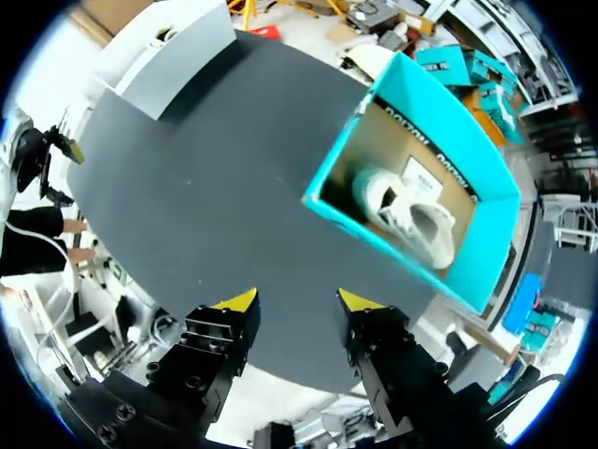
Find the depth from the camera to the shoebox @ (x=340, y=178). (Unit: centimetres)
34.8 cm

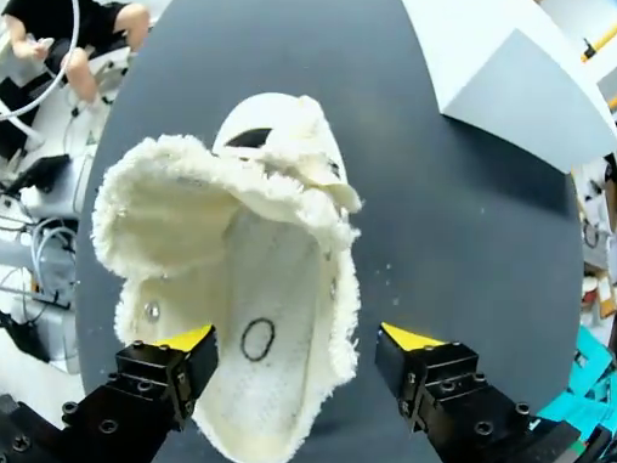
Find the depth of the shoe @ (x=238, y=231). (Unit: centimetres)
17.8 cm

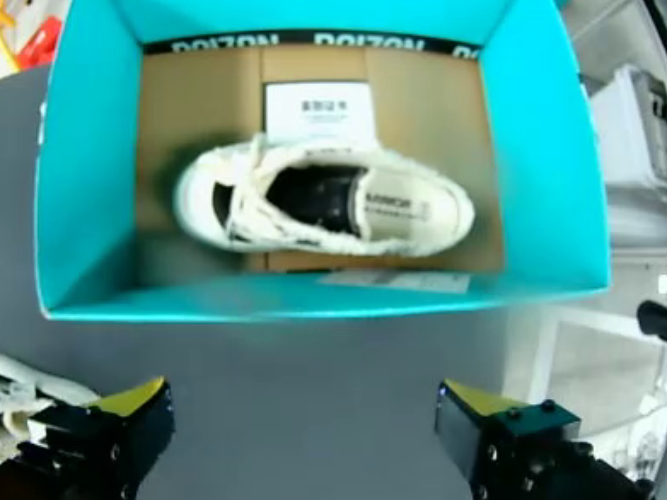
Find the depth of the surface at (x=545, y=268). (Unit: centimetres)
29.3 cm

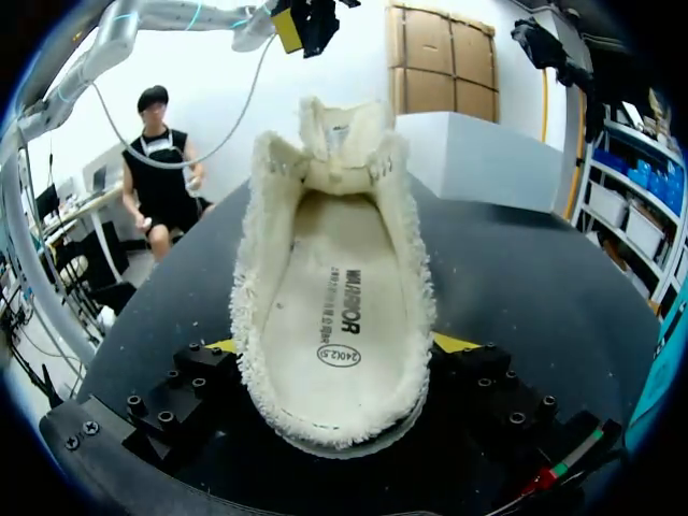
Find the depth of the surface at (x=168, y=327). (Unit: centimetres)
11.8 cm

